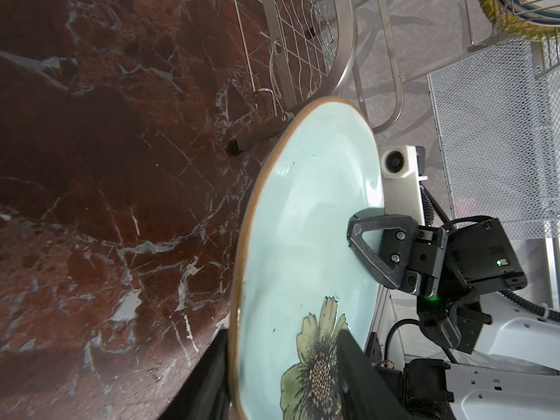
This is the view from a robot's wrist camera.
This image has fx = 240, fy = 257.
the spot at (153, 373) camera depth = 17 centimeters
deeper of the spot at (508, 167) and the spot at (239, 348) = the spot at (508, 167)
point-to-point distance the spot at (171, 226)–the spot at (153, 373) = 10 centimeters
